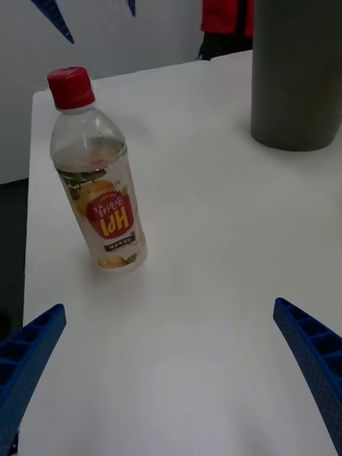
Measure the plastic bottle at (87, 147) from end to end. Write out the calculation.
Physical span ≈ 19.7 cm
Opposite edges: (71, 68), (112, 269)
Apparent span = √((112 - 71)² + (269 - 68)²) = 205 px
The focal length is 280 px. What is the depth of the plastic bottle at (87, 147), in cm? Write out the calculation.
Depth = focal length · physical span / apparent span = 280 · 19.7 / 205 = 26.9 cm
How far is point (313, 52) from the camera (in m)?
0.38
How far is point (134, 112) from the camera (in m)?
0.67
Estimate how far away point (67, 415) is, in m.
0.22
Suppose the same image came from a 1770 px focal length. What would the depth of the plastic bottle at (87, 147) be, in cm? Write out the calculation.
Depth = focal length · physical span / apparent span = 1770 · 19.7 / 205 = 170.1 cm
